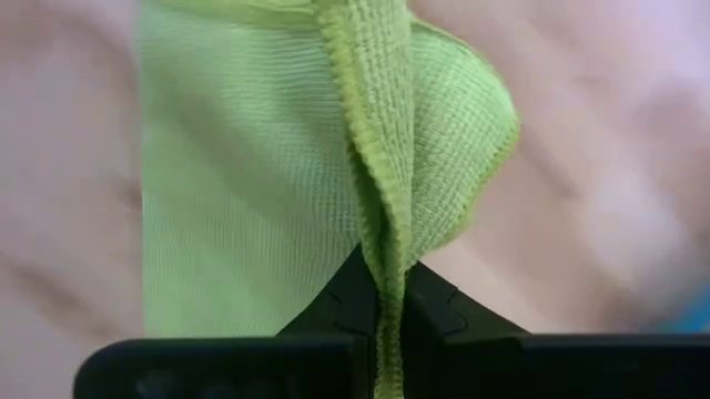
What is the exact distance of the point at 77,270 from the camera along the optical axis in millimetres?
171

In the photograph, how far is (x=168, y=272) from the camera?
174 millimetres

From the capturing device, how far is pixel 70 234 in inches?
6.53

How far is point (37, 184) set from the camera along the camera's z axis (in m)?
0.158

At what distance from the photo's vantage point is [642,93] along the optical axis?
0.553 feet

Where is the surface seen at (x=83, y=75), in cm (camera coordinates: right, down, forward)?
(-11.2, -5.2, 14.8)

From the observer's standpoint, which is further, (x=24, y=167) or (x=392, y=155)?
(x=24, y=167)

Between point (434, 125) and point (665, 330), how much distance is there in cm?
21.1

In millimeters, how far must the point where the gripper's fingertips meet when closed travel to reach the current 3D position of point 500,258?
103

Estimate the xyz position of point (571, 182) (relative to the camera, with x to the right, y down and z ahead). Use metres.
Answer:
(0.109, -0.009, 0.178)

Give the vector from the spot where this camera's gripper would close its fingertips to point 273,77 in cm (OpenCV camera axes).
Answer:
(-4.2, -6.8, 3.4)

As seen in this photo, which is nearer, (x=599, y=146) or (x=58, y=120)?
(x=58, y=120)

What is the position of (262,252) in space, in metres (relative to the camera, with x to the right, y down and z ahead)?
(-0.042, 0.024, 0.169)

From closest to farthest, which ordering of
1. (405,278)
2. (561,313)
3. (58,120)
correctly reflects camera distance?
(405,278) → (58,120) → (561,313)

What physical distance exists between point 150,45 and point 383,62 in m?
0.110

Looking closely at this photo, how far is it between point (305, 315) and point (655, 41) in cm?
19.9

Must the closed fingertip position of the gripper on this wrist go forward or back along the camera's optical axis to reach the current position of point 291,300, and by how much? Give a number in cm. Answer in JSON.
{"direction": "forward", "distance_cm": 6.3}

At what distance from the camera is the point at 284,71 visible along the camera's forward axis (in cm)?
14.2

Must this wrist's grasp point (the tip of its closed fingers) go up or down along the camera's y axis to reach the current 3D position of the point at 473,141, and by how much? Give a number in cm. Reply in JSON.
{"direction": "up", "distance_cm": 3.6}

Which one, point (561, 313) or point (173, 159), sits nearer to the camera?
point (173, 159)

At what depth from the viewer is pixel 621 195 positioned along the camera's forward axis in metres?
0.182

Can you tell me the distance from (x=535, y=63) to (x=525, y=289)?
115 mm

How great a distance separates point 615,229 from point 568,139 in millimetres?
59

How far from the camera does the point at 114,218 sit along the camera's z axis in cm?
16.5

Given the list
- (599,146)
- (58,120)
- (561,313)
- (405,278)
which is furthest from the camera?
(561,313)

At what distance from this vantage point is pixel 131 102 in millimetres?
152
